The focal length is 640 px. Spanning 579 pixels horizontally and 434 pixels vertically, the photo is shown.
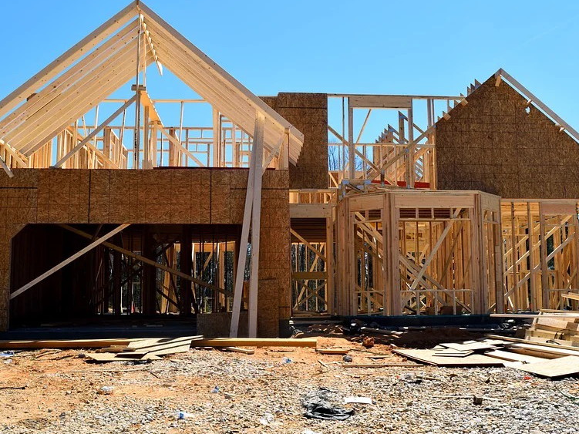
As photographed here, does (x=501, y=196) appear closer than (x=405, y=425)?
No

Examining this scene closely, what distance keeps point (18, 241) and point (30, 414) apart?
10.1m

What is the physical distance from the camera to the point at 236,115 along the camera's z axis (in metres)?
17.3

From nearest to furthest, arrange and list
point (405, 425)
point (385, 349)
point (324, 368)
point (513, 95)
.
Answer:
point (405, 425) < point (324, 368) < point (385, 349) < point (513, 95)

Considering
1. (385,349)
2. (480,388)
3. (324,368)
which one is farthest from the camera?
(385,349)

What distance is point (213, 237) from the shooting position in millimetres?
22105

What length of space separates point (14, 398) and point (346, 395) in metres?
3.93

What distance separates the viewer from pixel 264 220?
47.8 ft

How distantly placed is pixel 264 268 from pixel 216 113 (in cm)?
825

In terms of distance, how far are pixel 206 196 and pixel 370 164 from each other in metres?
6.55

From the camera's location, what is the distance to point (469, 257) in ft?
53.8

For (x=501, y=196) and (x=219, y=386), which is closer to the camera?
(x=219, y=386)

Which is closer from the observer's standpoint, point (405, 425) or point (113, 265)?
point (405, 425)

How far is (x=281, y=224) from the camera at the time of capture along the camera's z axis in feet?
47.6

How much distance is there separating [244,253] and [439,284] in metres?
6.29

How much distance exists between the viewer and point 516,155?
19.2 meters

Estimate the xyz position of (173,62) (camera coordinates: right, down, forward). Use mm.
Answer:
(-2992, -4018, 16778)

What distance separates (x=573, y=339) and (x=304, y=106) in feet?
36.1

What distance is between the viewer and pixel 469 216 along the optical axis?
16400 mm

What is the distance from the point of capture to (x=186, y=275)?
50.7ft

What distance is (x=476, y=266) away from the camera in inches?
632

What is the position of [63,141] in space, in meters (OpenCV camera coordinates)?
(-6.40, -2.14, 18.52)

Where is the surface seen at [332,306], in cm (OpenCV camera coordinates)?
(132, 273, 1948)
